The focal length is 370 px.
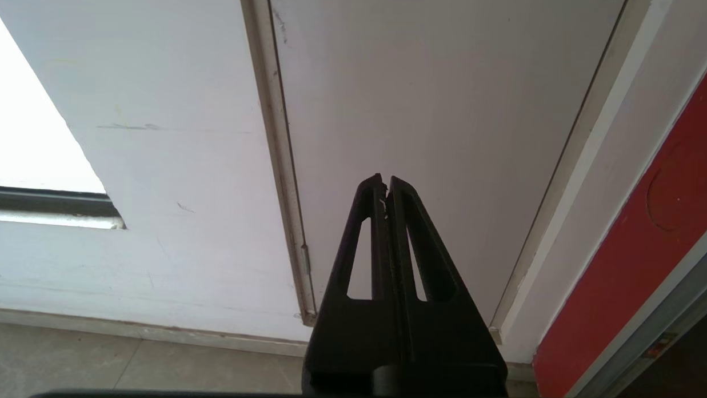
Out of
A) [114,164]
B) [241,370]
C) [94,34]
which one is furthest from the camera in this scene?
[241,370]

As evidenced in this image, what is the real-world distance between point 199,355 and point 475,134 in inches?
43.51

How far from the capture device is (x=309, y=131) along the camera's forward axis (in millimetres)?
699

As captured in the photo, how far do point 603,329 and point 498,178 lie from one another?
0.352m

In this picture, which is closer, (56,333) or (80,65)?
(80,65)

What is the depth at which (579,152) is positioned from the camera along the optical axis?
0.656m

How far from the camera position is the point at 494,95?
24.09 inches

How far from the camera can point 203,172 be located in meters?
0.759

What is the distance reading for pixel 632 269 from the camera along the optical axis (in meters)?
0.635

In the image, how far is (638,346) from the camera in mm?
644

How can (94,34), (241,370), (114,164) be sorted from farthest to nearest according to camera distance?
1. (241,370)
2. (114,164)
3. (94,34)

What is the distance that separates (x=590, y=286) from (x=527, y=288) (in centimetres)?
13.8

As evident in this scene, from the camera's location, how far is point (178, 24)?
0.572 meters

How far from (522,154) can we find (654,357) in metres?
0.430

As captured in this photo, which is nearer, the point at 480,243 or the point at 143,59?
the point at 143,59

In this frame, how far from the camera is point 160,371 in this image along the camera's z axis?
3.858 ft

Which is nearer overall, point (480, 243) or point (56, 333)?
point (480, 243)

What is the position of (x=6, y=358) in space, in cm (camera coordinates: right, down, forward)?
(-116.4, 53.5, 122.8)

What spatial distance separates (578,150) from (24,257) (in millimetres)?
1428

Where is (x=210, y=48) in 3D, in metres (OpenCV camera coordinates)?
(-0.227, -0.239, 0.589)

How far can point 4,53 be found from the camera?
0.726 m

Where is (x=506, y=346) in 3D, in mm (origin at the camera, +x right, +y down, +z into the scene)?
(429, 414, 1030)

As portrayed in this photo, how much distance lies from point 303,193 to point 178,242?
1.210 feet
